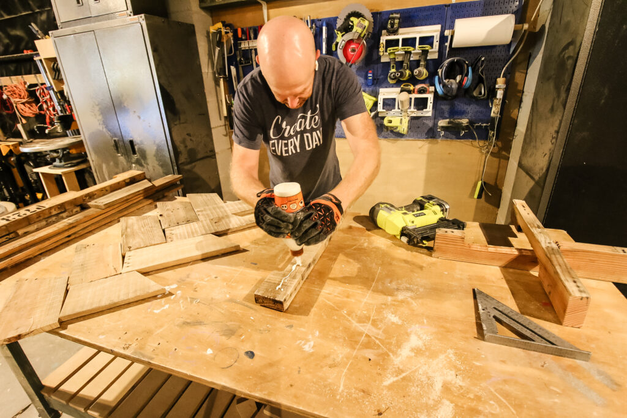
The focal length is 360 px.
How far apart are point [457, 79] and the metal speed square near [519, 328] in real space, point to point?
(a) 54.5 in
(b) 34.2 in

(a) 54.5 in

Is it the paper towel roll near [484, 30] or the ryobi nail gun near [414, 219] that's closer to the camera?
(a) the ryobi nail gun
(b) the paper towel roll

(a) the ryobi nail gun

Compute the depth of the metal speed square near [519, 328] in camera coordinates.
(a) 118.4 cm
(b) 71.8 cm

(b) 71.8 cm

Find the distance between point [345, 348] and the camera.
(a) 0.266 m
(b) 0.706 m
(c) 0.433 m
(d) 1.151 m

(b) 0.706 m

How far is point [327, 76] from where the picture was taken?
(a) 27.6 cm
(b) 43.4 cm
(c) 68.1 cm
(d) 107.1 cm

(d) 107.1 cm

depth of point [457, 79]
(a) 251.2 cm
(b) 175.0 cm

(b) 175.0 cm

